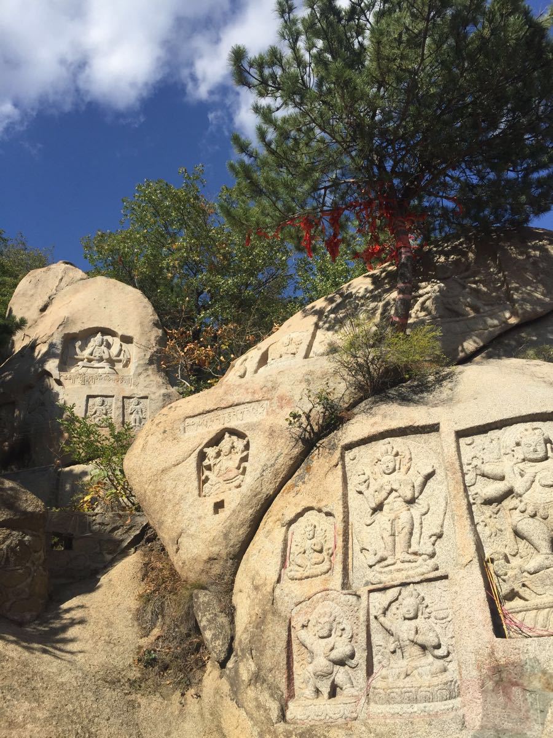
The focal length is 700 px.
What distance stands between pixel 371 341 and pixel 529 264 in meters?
3.32

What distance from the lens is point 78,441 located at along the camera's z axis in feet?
36.7

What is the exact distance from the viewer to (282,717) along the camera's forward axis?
20.9ft

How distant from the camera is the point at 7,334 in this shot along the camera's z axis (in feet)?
35.0

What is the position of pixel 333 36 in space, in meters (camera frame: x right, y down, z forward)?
(0.77, -4.51, 9.48)

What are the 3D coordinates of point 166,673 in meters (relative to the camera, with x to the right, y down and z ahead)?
(-1.16, 3.21, 7.37)

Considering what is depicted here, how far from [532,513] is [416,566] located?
122 centimetres

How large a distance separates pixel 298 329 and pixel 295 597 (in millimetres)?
4830

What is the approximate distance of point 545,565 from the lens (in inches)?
251

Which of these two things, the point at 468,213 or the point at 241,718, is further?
the point at 468,213

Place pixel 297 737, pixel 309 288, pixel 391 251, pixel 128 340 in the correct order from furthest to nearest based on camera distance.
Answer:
pixel 309 288 > pixel 128 340 > pixel 391 251 > pixel 297 737

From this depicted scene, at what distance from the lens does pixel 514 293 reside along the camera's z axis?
1003 cm

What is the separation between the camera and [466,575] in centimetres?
645

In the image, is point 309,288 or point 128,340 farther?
point 309,288

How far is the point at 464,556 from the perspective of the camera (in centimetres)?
659

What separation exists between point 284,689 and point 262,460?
249 centimetres

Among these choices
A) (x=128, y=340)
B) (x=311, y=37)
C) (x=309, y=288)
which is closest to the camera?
(x=311, y=37)

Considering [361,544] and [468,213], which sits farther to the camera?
[468,213]

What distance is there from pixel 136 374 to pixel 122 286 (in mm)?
2275

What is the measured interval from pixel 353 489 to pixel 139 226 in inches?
498

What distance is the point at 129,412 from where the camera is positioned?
13.0m

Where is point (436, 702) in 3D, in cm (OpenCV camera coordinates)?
(136, 282, 593)

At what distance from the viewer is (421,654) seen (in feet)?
20.6
